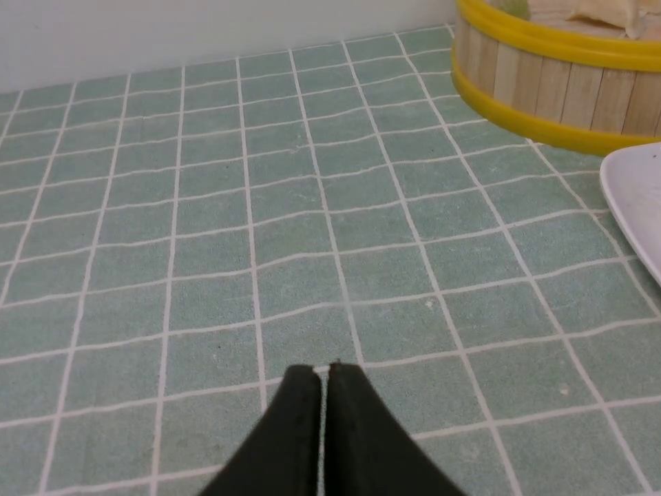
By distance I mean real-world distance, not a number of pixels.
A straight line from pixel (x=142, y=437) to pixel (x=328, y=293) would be 116 millimetres long.
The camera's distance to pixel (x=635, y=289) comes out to 312 millimetres.
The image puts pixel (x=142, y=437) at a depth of 269 millimetres.
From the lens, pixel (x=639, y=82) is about 364 millimetres away.
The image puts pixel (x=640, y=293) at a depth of 310 millimetres.
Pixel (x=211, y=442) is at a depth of 264 millimetres.
